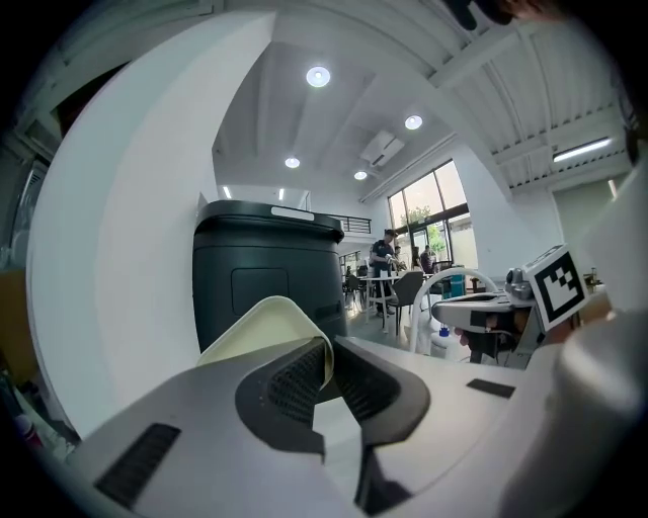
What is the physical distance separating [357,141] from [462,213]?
13.499 ft

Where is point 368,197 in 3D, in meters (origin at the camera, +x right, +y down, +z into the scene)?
(1.944, -2.917, 6.606)

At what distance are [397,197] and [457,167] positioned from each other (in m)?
2.862

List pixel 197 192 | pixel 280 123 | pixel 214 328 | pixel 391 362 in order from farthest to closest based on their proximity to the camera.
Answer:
1. pixel 280 123
2. pixel 214 328
3. pixel 197 192
4. pixel 391 362

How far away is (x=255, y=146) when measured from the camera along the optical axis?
4229 millimetres

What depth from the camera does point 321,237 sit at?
0.551 m

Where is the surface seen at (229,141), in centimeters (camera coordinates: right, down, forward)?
(-318.3, -397.2, 377.9)

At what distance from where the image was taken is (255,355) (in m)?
0.072

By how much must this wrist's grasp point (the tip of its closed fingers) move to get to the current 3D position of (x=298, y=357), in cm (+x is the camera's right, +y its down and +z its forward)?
(-2.3, 0.0, -3.5)

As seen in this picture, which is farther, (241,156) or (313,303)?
(241,156)

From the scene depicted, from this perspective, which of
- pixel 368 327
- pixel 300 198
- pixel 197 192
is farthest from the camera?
pixel 300 198

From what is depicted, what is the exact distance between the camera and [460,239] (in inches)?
149.20

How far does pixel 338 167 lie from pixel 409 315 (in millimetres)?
5840

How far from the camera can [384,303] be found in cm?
197.8

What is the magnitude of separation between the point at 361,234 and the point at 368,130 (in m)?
4.207

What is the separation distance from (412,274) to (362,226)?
18.188 feet

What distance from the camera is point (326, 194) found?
621.1 centimetres

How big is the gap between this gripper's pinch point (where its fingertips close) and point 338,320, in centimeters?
47.2

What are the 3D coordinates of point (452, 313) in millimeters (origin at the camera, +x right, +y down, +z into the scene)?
(166, 69, 162)

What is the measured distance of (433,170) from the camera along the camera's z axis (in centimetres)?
430.0

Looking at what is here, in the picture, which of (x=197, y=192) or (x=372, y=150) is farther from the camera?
(x=372, y=150)

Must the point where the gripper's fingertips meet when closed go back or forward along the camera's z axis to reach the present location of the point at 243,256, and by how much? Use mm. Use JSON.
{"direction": "forward", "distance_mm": 275}

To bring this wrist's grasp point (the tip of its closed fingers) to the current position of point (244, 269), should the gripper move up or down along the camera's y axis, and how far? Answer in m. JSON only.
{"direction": "up", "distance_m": 0.030}

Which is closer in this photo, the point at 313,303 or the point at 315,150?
the point at 313,303

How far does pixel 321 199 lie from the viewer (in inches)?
244.02

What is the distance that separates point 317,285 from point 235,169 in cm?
638.3

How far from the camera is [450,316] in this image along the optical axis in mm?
164
